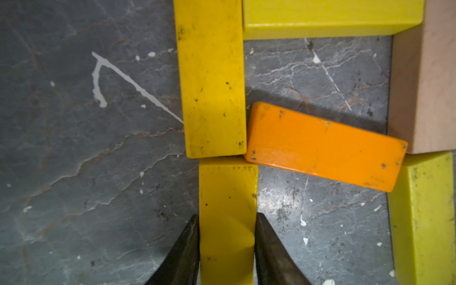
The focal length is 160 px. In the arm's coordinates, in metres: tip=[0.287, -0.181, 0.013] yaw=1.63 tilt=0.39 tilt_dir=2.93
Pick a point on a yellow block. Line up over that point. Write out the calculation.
Yellow block: pixel (227, 197)
Spot straight below the gripper: (227, 226)
Error right in the image ≈ -0.002 m
Error up in the image ≈ 0.024 m
Image right, in the arm's axes = (cos(yaw), sin(yaw)) = (cos(1.63), sin(1.63)) = (-0.059, 0.998)
Image up, in the arm's axes = (-sin(yaw), cos(yaw)) = (-0.998, -0.059)
Move = error right × image right + error up × image up = -0.002 × (-0.059, 0.998) + 0.024 × (-0.998, -0.059) = (-0.024, -0.003) m
Target = tip + move = (0.287, -0.181) + (-0.024, -0.003) = (0.263, -0.184) m
Length of the move = √((-0.024)² + (-0.003)²) = 0.024 m
Lined up to begin with (within 0.02 m)? 0.024 ≥ 0.02, so no
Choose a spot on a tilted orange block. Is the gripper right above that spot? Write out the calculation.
Tilted orange block: pixel (325, 148)
Spot straight below the gripper: (227, 226)
Error right in the image ≈ 0.049 m
Error up in the image ≈ 0.046 m
Image right, in the arm's axes = (cos(yaw), sin(yaw)) = (cos(1.63), sin(1.63)) = (-0.059, 0.998)
Image up, in the arm's axes = (-sin(yaw), cos(yaw)) = (-0.998, -0.059)
Move = error right × image right + error up × image up = 0.049 × (-0.059, 0.998) + 0.046 × (-0.998, -0.059) = (-0.049, 0.046) m
Target = tip + move = (0.287, -0.181) + (-0.049, 0.046) = (0.238, -0.135) m
Length of the move = √((-0.049)² + 0.046²) = 0.067 m
Lined up (within 0.02 m)? 0.067 ≥ 0.02, so no
